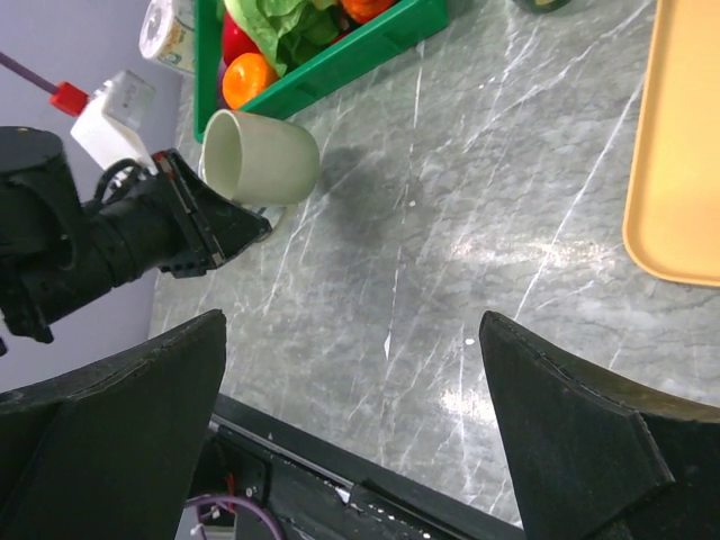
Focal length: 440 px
Operator: To find the yellow tray near (671, 227) in a copy of this photo rotated 180 degrees, should you look on the left or right?
Robot: left
Operator: If the photo were rotated 360 degrees, which side would the yellow tray near (671, 227) end up on, right or left?
Robot: right
